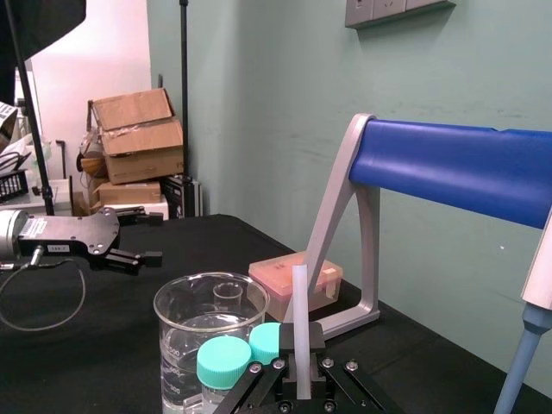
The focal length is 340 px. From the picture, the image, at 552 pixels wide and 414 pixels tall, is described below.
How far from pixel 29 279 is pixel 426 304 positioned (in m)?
0.78

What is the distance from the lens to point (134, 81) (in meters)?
2.48

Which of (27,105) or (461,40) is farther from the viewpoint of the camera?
(27,105)

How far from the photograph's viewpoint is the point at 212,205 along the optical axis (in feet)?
5.95

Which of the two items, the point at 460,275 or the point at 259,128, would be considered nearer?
the point at 460,275

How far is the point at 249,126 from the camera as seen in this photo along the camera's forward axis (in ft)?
4.49

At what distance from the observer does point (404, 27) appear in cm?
73.9

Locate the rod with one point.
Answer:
(299, 329)

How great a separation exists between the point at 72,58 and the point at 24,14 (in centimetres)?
144.4

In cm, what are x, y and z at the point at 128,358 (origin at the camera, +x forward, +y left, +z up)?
(37.7, 16.9, -16.3)

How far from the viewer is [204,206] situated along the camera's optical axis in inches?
75.56

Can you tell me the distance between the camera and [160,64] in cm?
229.9

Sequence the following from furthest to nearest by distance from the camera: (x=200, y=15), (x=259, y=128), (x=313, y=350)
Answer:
(x=200, y=15), (x=259, y=128), (x=313, y=350)

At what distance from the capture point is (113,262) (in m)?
0.38

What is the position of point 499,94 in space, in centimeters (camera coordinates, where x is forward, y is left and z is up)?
(59.8, -39.2, 21.0)

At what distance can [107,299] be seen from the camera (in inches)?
19.24

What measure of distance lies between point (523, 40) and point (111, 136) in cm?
172.2

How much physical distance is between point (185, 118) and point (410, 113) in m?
0.77
